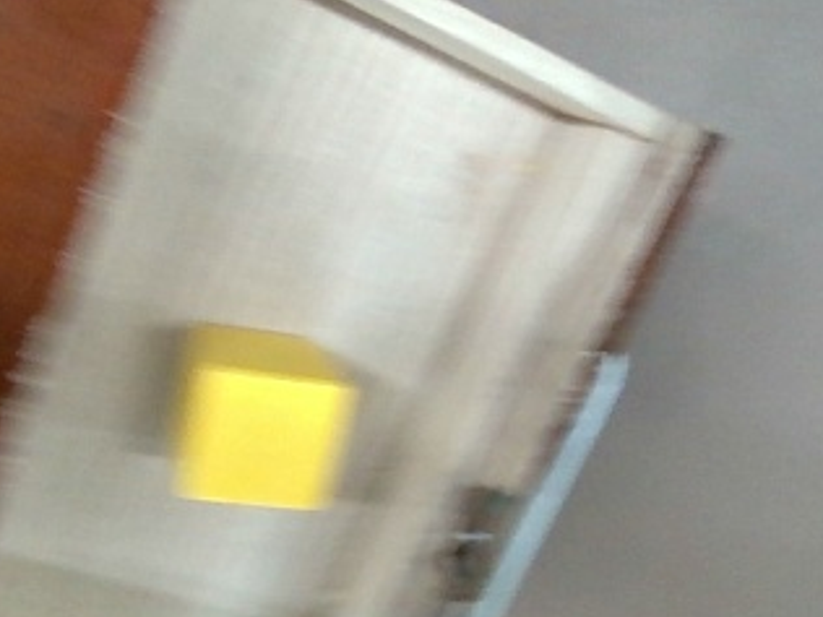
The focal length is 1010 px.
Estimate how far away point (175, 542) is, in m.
0.405
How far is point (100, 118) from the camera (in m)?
0.258
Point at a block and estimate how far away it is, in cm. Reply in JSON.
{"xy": [266, 428], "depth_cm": 35.0}
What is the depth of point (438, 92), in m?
0.372
